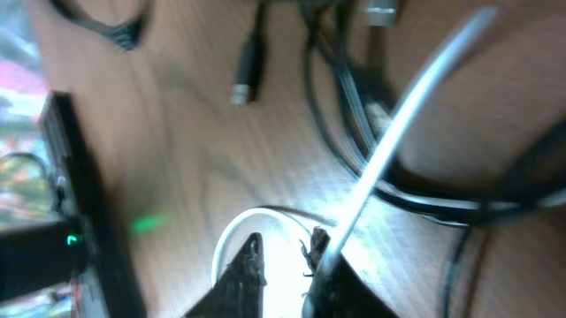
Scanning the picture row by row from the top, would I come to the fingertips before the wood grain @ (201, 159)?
no

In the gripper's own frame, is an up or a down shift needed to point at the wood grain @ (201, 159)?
down

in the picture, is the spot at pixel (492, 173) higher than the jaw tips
yes

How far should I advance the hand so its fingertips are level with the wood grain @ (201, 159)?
12 cm

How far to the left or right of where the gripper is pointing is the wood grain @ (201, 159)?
6 cm to the left

